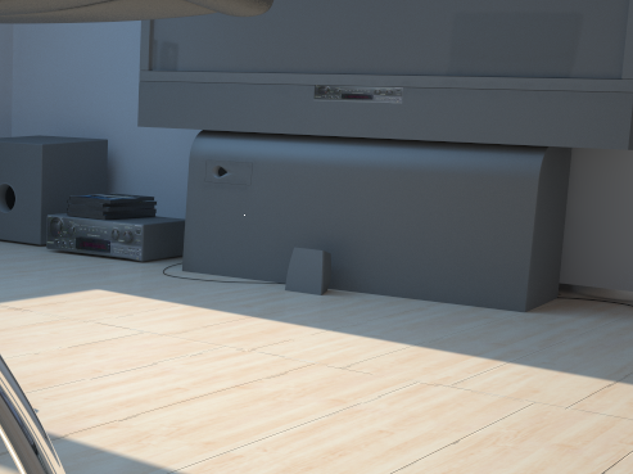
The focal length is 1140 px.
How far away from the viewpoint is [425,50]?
11.9ft

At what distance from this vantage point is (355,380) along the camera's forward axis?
7.84 ft

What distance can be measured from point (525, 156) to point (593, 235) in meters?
0.51

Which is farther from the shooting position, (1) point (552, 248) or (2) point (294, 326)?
(1) point (552, 248)

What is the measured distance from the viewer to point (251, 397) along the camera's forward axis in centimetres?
218

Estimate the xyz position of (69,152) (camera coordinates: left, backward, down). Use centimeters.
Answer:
(100, -458, -35)

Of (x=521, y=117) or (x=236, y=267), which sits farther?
(x=236, y=267)

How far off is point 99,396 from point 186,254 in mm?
1881

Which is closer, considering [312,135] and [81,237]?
[312,135]

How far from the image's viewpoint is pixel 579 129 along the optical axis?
3.43 m

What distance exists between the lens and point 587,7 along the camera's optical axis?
342 cm

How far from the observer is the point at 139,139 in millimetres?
4784

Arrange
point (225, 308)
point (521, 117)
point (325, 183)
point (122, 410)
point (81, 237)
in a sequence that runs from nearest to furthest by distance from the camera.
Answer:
point (122, 410) < point (225, 308) < point (521, 117) < point (325, 183) < point (81, 237)

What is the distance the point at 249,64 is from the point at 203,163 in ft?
1.21

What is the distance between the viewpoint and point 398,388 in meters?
2.34

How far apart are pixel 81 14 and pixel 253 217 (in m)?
2.58

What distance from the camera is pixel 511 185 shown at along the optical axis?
3492mm

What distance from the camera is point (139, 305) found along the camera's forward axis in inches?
126

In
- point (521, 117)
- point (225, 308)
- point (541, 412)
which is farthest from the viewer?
point (521, 117)

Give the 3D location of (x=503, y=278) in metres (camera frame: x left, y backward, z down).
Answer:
(-0.56, -3.51, 0.13)

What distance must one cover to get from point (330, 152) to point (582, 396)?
158 cm

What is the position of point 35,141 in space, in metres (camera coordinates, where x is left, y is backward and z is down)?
(1.14, -4.55, -0.39)

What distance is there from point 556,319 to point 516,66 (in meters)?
0.76
